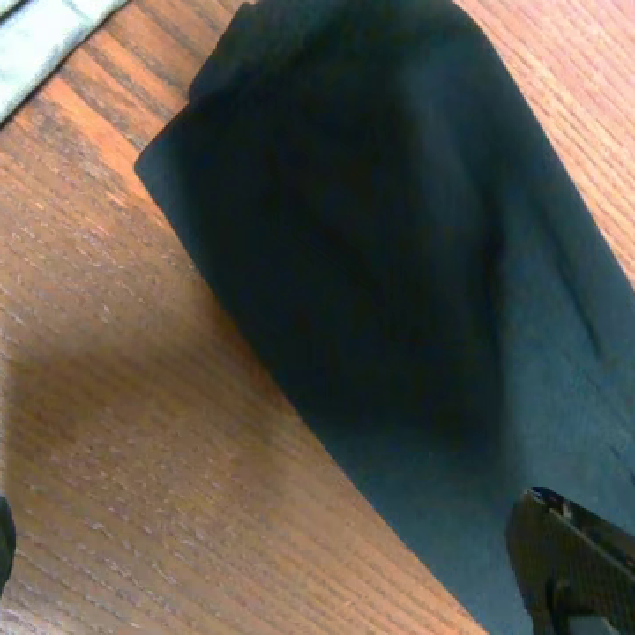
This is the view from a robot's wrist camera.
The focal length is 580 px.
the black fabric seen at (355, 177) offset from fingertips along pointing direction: 104 mm
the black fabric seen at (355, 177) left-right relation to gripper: Right
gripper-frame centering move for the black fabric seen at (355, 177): Right: 28 mm and up: 34 mm
